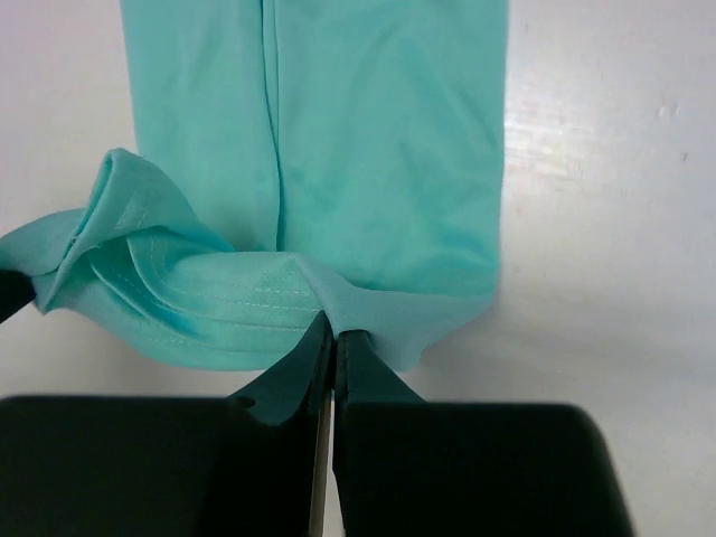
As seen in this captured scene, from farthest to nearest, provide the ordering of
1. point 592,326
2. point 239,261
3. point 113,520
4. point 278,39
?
point 278,39 → point 592,326 → point 239,261 → point 113,520

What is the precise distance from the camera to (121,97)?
28.4 centimetres

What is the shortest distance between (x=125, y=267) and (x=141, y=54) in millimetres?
171

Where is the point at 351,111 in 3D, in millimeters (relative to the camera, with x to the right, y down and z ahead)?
(-4, -91, 243)

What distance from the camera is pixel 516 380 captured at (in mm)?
236

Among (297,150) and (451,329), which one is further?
(297,150)

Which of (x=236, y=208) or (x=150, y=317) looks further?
(x=236, y=208)

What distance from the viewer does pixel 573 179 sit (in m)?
0.216

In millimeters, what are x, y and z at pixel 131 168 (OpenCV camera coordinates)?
(-86, -41, 165)

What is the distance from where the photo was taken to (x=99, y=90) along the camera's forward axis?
288 millimetres

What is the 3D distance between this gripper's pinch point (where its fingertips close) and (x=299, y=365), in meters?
0.054

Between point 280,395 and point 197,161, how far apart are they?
233 millimetres

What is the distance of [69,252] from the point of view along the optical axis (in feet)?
0.562

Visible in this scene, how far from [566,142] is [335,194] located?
0.404 feet

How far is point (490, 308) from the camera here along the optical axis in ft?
0.770

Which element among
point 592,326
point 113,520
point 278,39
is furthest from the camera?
point 278,39

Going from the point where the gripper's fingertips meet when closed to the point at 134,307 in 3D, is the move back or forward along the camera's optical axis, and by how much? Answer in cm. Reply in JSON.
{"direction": "forward", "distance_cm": 2.8}

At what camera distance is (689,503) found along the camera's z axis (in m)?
0.219

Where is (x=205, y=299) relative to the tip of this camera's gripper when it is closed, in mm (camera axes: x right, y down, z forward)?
(-53, -7, 21)

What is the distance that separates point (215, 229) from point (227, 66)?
0.098 meters

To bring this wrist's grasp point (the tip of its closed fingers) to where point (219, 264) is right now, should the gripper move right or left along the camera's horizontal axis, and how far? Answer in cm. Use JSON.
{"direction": "left", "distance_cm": 4.9}

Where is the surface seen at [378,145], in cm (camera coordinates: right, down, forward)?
(1.1, -7.1, 24.0)

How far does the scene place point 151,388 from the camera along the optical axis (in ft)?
1.002

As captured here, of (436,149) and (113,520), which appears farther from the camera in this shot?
(436,149)

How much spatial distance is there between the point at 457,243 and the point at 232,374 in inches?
6.52

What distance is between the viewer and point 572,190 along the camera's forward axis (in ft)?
0.711
